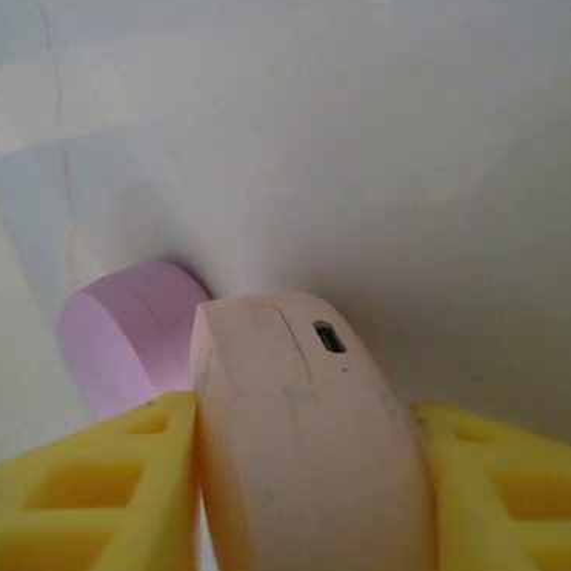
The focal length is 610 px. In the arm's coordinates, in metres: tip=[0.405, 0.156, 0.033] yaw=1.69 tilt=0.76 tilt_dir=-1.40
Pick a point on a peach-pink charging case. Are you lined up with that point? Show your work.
Peach-pink charging case: at (299, 437)
Going straight down, the gripper lands at: (392, 366)
Error right in the image ≈ 0.009 m, after correcting for the viewing angle (in raw pixels, the point is left of the landing spot)
Error up in the image ≈ 0.017 m, after correcting for the viewing angle (in raw pixels, the point is below the landing spot)
Image right, in the arm's axes = (cos(yaw), sin(yaw)) = (cos(1.69), sin(1.69)) = (-0.119, 0.993)
Image up, in the arm's axes = (-sin(yaw), cos(yaw)) = (-0.993, -0.119)
Move = error right × image right + error up × image up = 0.009 × (-0.119, 0.993) + 0.017 × (-0.993, -0.119) = (-0.018, 0.007) m
Target = tip + move = (0.405, 0.156) + (-0.018, 0.007) = (0.387, 0.163) m
Length of the move = √((-0.018)² + 0.007²) = 0.019 m
Lined up (within 0.02 m)? 0.019 < 0.02, so yes
